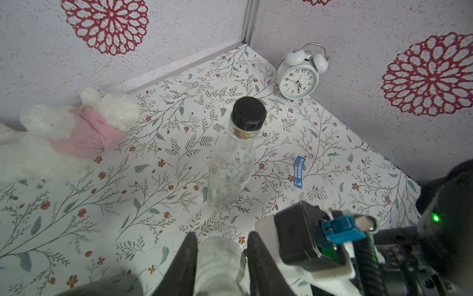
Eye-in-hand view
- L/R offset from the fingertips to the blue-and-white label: right by 19 cm
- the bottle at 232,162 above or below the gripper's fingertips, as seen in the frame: above
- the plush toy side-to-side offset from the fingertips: left by 26 cm
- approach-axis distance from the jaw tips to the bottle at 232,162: 10 cm
